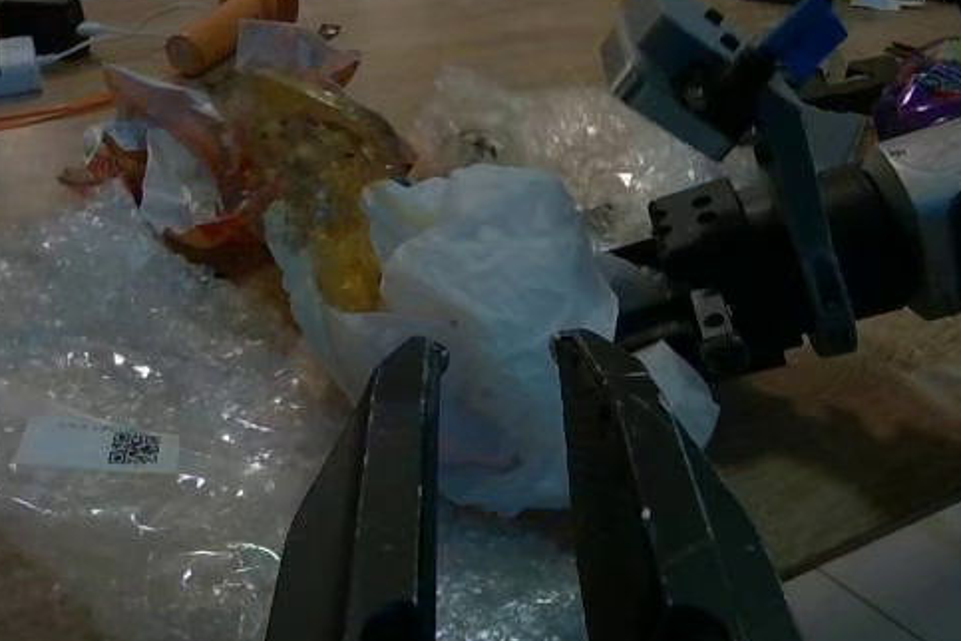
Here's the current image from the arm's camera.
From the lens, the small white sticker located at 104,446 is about 9 in away.
